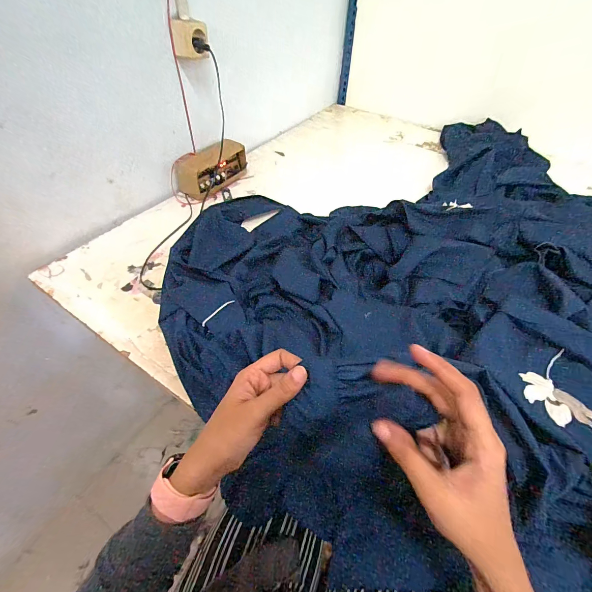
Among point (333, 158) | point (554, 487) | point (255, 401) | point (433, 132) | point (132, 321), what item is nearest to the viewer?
point (255, 401)

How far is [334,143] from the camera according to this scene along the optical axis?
38.64 inches

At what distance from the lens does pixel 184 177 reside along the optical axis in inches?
28.90

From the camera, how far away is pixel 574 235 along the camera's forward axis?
520 mm

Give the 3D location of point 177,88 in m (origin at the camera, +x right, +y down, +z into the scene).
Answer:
(-0.258, -0.449, 0.652)

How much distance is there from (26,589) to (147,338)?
0.985m

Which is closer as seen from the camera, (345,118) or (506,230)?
(506,230)

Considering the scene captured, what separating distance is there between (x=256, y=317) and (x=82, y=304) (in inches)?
12.55

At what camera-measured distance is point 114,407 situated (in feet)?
3.194

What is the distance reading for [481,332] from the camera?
1.381ft

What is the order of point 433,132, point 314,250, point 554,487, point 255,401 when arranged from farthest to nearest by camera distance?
point 433,132
point 314,250
point 554,487
point 255,401

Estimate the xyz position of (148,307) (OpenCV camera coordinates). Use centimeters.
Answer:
(-26.2, 2.1, 53.4)

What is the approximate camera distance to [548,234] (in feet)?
1.743

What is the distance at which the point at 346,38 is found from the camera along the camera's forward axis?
3.379 feet

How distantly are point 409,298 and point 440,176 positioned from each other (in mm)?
464

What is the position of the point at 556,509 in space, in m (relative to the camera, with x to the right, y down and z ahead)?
(0.264, 0.216, 0.305)

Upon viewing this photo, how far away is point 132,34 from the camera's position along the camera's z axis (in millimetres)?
549

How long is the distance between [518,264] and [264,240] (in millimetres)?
448

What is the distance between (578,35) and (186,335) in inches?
66.86

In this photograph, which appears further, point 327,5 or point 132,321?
point 327,5

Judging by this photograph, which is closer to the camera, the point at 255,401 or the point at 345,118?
the point at 255,401

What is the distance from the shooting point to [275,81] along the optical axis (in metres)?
1.040

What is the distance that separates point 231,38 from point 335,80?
0.445 metres
